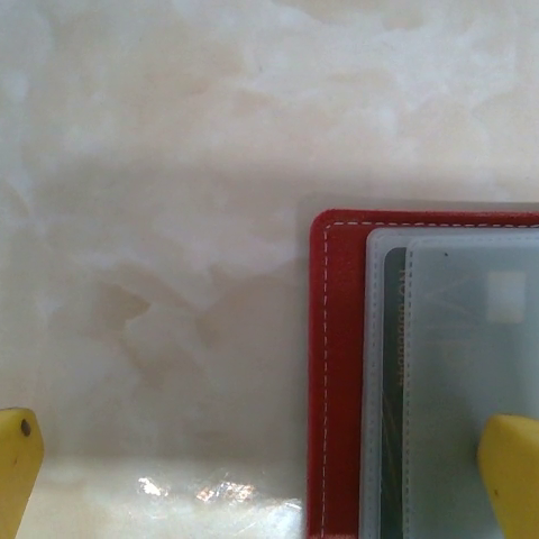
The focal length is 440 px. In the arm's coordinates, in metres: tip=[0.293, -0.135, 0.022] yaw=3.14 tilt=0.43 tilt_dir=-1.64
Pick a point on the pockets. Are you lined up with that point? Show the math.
Pockets: at (444, 359)
Spot straight below the gripper: (258, 416)
Gap right in the picture ≈ 0.040 m
Gap up in the picture ≈ 0.015 m
Picture right, in the arm's axes = (cos(yaw), sin(yaw)) = (cos(3.14), sin(3.14)) = (-1.000, 0.002)
Picture up, in the arm's axes = (-sin(yaw), cos(yaw)) = (-0.002, -1.000)
Move = gap right · picture right + gap up · picture up = 0.040 · (-1.000, 0.002) + 0.015 · (-0.002, -1.000) = (-0.040, -0.015) m
New position = tip + move = (0.293, -0.135) + (-0.040, -0.015) = (0.253, -0.150) m
Length of the move = √((-0.040)² + (-0.015)²) = 0.043 m
Lined up (within 0.02 m)? 0.043 ≥ 0.02, so no
